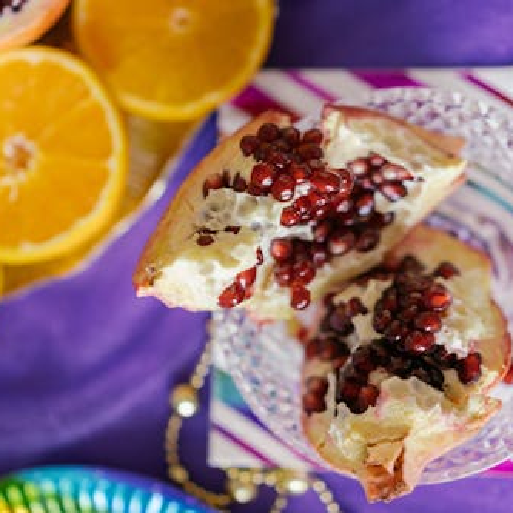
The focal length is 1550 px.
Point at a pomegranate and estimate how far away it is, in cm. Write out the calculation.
Position in the image: (298, 211)
Opposite edges: (134, 276), (461, 144)
Size in the image = √((461 − 134)² + (276 − 144)²) = 353 px
Real size ≈ 12.5 cm
Depth = focal length × real size / size in the image = 1550 × 12.5 / 353 = 54.9 cm
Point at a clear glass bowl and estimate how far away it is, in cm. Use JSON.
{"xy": [495, 227], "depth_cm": 60.3}
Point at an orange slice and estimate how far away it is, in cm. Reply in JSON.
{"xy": [23, 154], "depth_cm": 61.9}
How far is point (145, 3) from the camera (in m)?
0.612
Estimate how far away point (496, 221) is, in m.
0.603
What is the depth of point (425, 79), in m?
0.609
